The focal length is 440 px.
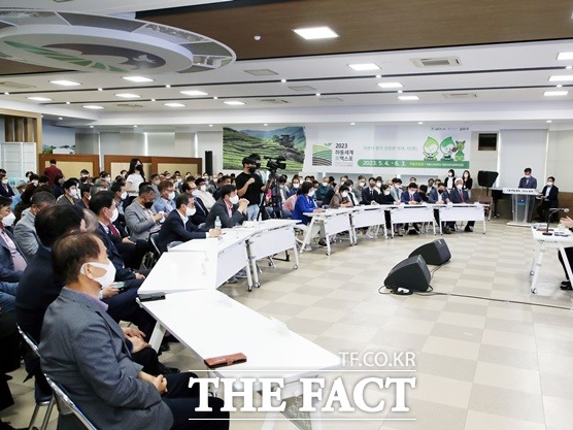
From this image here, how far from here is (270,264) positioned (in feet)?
24.5

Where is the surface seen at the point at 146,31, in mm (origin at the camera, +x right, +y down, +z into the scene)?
(-1730, -2278, 5557)

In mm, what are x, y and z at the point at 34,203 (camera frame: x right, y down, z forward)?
(-2487, -112, 4462)

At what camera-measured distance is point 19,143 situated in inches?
603

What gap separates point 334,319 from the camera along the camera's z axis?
15.9 ft

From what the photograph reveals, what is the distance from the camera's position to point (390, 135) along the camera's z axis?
15272mm

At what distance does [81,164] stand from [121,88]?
5.27 meters

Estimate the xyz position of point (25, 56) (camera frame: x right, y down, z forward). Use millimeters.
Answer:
(-3855, -2346, 6676)

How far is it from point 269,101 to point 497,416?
39.5 feet

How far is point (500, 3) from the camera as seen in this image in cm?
509

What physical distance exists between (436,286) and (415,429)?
12.3ft

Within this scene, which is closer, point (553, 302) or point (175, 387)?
point (175, 387)

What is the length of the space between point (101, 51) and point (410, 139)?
37.0 feet

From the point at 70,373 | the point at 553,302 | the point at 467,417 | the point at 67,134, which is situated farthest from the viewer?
the point at 67,134

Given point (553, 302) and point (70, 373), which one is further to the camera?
point (553, 302)

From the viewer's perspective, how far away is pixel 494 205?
15.5 m

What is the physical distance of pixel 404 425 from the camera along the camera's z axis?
286 cm

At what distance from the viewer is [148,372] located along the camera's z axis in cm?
273

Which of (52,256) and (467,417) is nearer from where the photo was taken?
(52,256)

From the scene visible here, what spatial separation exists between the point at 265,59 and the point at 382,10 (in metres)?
3.24

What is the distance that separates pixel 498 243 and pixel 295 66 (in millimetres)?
6031

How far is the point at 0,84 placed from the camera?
38.9 ft

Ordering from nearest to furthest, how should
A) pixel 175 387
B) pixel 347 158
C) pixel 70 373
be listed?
1. pixel 70 373
2. pixel 175 387
3. pixel 347 158
